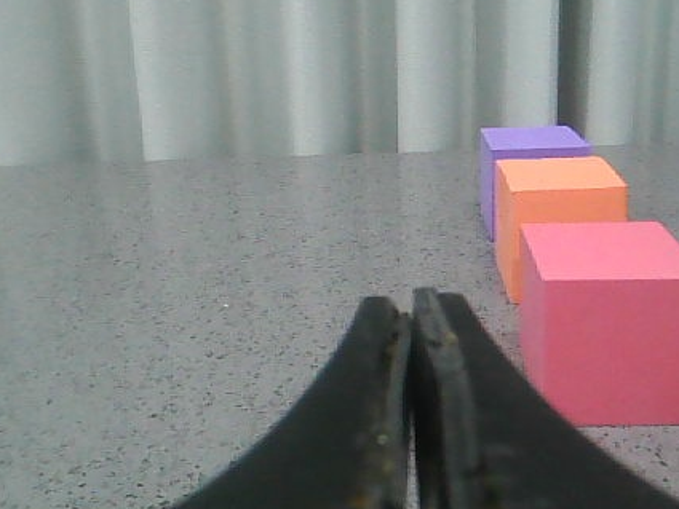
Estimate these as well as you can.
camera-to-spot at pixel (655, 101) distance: 70.9 cm
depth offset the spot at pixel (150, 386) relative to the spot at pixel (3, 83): -35.1 cm
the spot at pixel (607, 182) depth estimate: 38.5 cm
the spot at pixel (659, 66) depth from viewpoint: 69.8 cm
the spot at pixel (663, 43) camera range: 69.1 cm
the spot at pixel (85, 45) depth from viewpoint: 72.2 cm
